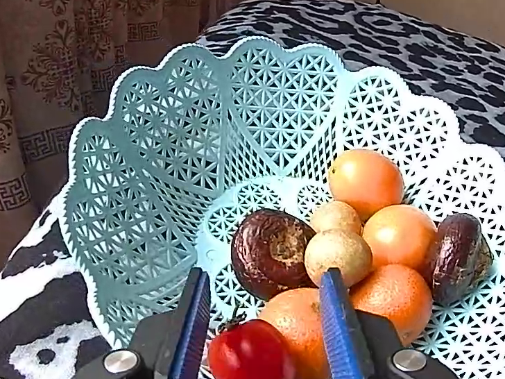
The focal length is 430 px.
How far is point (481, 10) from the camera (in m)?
1.411
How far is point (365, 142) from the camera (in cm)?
24.9
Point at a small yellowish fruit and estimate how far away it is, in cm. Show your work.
Location: (344, 250)
Edges: (304, 255), (372, 260)
Size in the image = sqrt((372 - 304)^2 + (260 - 255)^2) = 68 px
Physical size: about 2.7 cm
Distance from the camera = focal length * physical size / size in the image = 430 * 2.7 / 68 = 17.1 cm
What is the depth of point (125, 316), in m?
0.128
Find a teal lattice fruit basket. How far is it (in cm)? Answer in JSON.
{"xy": [202, 141], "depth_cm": 22.4}
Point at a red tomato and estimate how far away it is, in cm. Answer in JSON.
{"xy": [252, 366], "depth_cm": 11.7}
